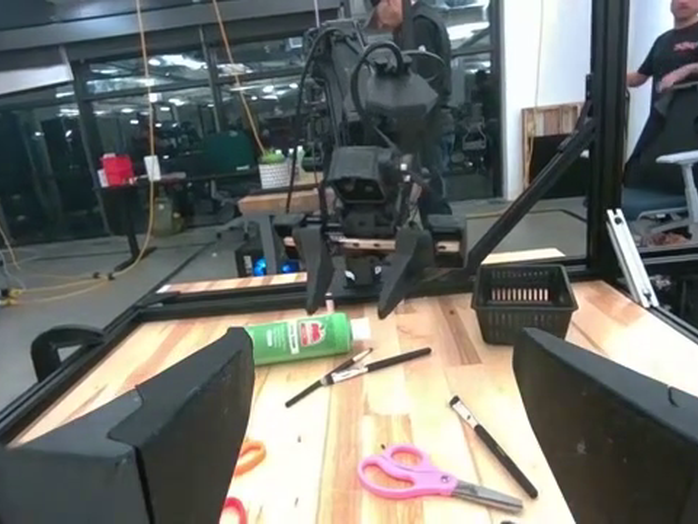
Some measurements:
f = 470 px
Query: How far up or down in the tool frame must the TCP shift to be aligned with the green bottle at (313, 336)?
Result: down: 210 mm
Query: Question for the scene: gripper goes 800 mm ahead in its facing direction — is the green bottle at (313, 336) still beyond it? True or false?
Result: false
